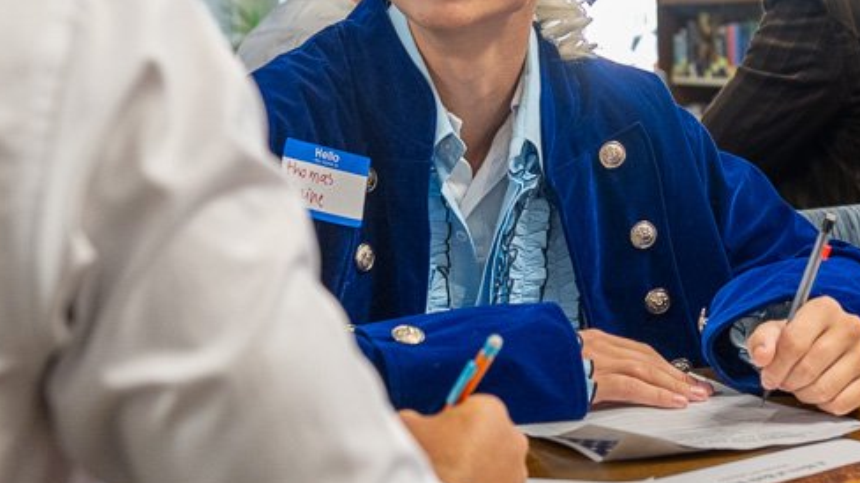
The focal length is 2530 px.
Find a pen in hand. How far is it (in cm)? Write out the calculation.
Pixel: (813, 263)
Edges: (788, 319), (830, 214)
Span in pixels = √((830 - 788)² + (319 - 214)²) = 113 px
Actual span ≈ 9.1 cm
Distance = focal length · actual span / span in pixels = 2530 · 9.1 / 113 = 203.7 cm
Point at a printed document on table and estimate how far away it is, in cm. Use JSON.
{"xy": [691, 429], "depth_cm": 189.7}
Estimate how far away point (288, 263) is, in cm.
126.8
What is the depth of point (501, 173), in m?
2.28
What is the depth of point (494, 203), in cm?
228.0
